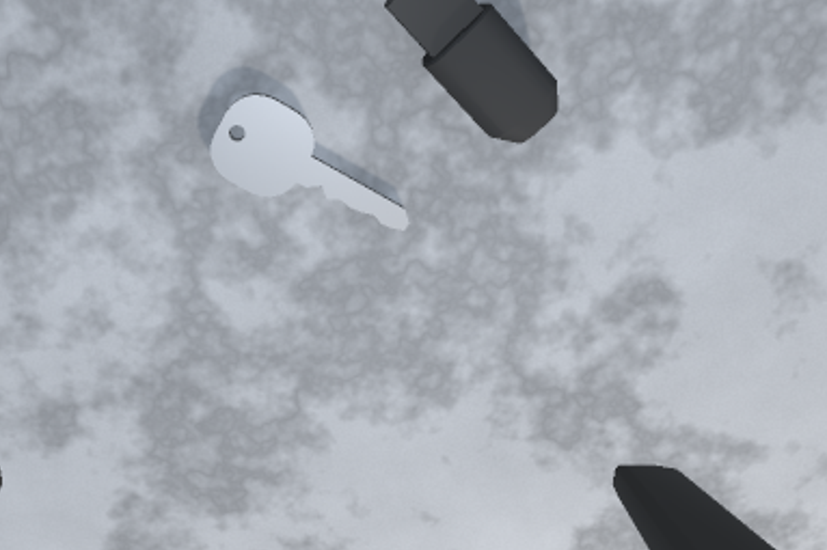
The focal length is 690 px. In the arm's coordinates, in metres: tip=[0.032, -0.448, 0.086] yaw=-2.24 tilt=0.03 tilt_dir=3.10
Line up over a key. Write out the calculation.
Key: at (288, 158)
Going straight down, the gripper lands at: (302, 213)
Gap right in the image ~ -0.004 m
Gap up in the image ~ 0.016 m
Image right, in the arm's axes = (cos(yaw), sin(yaw)) = (cos(-2.24), sin(-2.24)) = (-0.620, -0.784)
Image up, in the arm's axes = (-sin(yaw), cos(yaw)) = (0.784, -0.620)
Move = gap right * image right + gap up * image up = -0.004 * (-0.620, -0.784) + 0.016 * (0.784, -0.620) = (0.015, -0.007) m
Goal = tip + move = (0.032, -0.448) + (0.015, -0.007) = (0.047, -0.455) m
Length of the move = sqrt(0.015**2 + (-0.007)**2) = 0.017 m
Lined up before moving (within 0.02 m)? 0.017 < 0.02, so yes
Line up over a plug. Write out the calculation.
Plug: at (476, 55)
Going straight down, the gripper lands at: (302, 213)
Gap right in the image ~ 0.038 m
Gap up in the image ~ 0.043 m
Image right, in the arm's axes = (cos(yaw), sin(yaw)) = (cos(-2.24), sin(-2.24)) = (-0.620, -0.784)
Image up, in the arm's axes = (-sin(yaw), cos(yaw)) = (0.784, -0.620)
Move = gap right * image right + gap up * image up = 0.038 * (-0.620, -0.784) + 0.043 * (0.784, -0.620) = (0.010, -0.056) m
Goal = tip + move = (0.032, -0.448) + (0.010, -0.056) = (0.042, -0.504) m
Length of the move = sqrt(0.010**2 + (-0.056)**2) = 0.057 m
Lined up before moving (within 0.02 m)? 0.057 >= 0.02, so no
